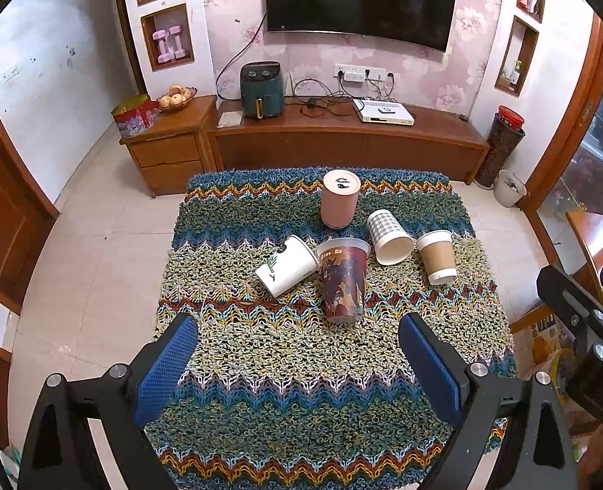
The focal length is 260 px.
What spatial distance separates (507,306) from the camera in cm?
107.4

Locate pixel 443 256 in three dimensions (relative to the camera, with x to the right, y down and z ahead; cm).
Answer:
(24.5, 2.0, 40.3)

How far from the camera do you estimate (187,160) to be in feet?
4.123

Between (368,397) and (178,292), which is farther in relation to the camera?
(178,292)

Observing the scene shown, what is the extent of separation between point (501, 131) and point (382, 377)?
68.57 inches

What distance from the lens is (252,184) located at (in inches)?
22.55

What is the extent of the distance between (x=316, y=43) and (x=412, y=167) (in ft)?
3.147

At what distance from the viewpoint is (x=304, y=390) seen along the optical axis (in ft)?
1.119

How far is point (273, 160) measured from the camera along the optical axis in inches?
56.92

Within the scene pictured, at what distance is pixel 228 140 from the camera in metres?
1.318

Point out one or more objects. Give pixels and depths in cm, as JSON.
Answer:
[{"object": "glossy printed cup", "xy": [343, 284], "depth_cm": 36.3}]

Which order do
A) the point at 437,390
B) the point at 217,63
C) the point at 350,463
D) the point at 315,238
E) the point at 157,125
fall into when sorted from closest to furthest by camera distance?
the point at 437,390, the point at 350,463, the point at 315,238, the point at 157,125, the point at 217,63

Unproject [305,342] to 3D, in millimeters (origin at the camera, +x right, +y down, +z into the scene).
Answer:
(7, 150, 382)

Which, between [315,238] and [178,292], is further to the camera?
[315,238]

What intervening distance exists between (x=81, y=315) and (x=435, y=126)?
7.712ft

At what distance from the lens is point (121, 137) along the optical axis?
1059 mm

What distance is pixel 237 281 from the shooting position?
1.436ft

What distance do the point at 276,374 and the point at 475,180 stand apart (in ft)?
6.375
